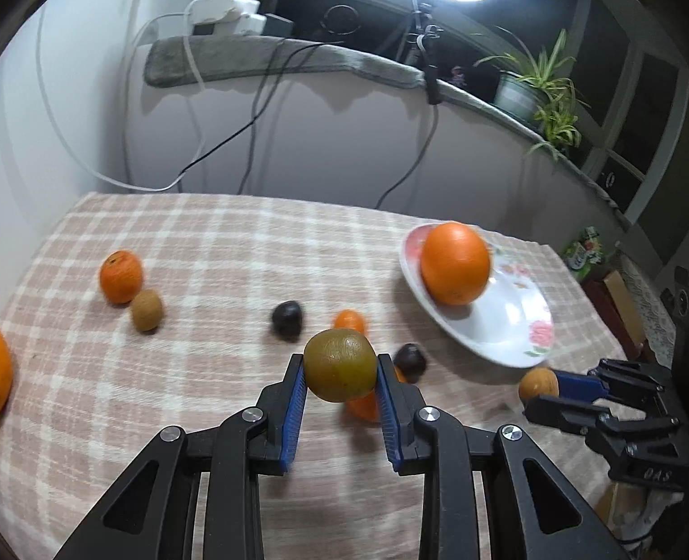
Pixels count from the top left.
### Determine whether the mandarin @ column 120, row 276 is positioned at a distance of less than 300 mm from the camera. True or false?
true

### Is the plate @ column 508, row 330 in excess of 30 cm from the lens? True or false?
false

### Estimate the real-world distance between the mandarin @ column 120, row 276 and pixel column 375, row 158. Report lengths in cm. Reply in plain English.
The Euclidean distance from the mandarin @ column 120, row 276 to pixel column 375, row 158 measures 42 cm.

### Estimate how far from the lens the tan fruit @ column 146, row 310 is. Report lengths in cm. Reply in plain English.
The tan fruit @ column 146, row 310 appears at a camera distance of 15 cm.

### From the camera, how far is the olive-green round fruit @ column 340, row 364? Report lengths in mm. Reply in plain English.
The olive-green round fruit @ column 340, row 364 is at a depth of 104 mm.

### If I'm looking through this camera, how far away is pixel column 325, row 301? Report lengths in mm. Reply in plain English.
Pixel column 325, row 301 appears at a camera distance of 216 mm.

